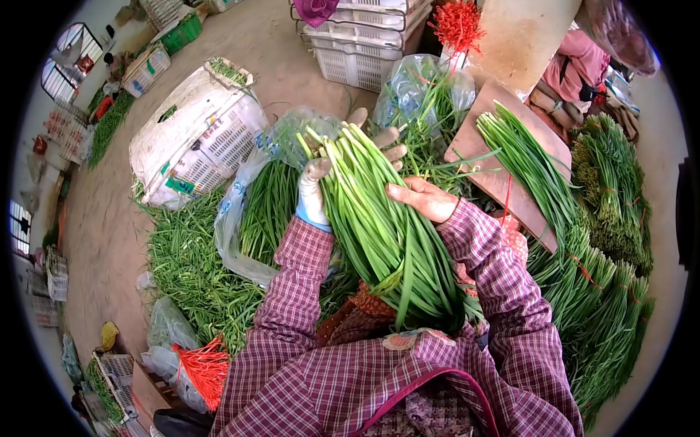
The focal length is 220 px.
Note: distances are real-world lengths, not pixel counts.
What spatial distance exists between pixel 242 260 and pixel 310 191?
528 mm

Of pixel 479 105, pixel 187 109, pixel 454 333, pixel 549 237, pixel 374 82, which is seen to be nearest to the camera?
pixel 454 333

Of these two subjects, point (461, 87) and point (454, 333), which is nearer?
point (454, 333)

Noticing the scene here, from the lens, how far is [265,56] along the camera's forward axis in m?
1.13

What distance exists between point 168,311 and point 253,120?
897mm

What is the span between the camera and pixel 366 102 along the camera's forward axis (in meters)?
0.98

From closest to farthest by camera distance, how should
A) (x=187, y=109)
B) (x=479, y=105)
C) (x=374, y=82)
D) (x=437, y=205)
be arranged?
(x=437, y=205) → (x=479, y=105) → (x=187, y=109) → (x=374, y=82)

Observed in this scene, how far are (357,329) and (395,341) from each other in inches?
6.31

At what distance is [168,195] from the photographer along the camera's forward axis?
68.3 cm

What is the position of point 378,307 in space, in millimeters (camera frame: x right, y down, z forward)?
(56, 199, 442)

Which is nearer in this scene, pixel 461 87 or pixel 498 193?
pixel 498 193

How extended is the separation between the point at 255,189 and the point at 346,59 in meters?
0.70

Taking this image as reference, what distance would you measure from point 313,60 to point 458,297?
1.31 m

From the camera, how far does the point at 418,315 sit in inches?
13.68

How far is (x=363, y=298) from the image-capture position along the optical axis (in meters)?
0.50

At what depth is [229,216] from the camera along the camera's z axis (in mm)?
641

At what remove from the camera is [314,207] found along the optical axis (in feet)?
0.97

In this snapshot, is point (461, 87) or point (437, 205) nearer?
point (437, 205)

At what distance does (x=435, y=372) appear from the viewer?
15.8 cm

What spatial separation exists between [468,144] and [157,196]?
40.89 inches

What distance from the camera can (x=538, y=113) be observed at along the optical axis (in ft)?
2.99

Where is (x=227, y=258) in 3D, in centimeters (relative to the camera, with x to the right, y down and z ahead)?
(-38.3, 14.0, 60.5)

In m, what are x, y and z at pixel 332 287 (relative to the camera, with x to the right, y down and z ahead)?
(-0.063, 0.231, 0.675)
